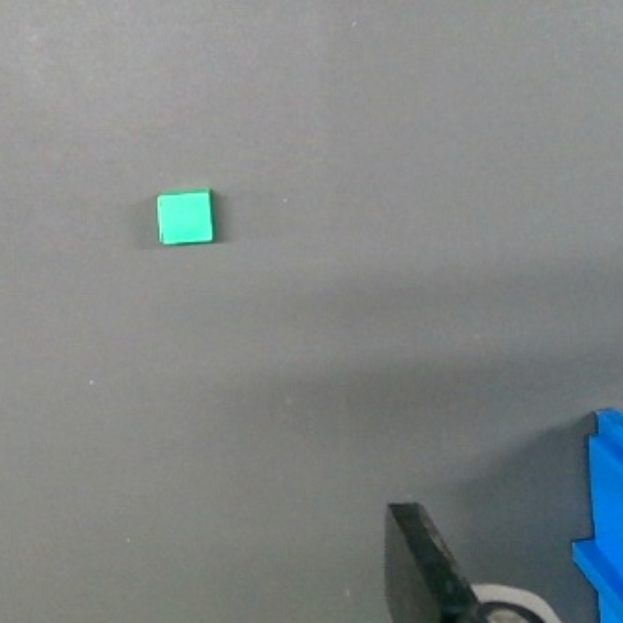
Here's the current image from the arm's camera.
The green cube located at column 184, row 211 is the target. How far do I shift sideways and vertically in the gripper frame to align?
Left 18 millimetres, up 80 millimetres

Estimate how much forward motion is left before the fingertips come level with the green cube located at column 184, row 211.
Around 392 millimetres

